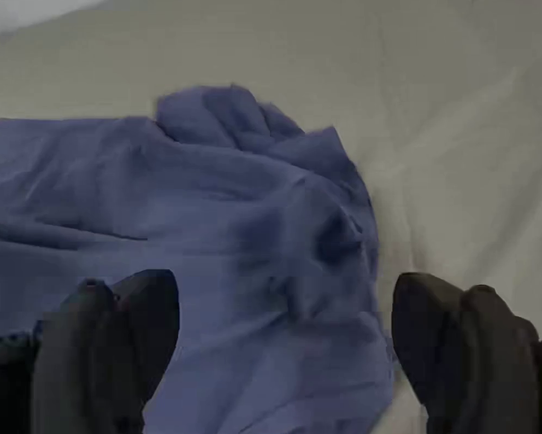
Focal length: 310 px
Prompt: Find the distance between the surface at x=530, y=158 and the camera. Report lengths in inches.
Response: 9.0

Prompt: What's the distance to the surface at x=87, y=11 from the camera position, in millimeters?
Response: 710

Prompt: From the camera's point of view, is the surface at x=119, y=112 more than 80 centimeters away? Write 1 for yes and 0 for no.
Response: 0

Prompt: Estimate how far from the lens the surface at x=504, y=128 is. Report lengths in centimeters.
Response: 24.7

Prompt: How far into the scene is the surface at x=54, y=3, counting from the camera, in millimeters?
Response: 782

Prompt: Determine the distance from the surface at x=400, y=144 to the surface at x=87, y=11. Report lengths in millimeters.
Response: 997

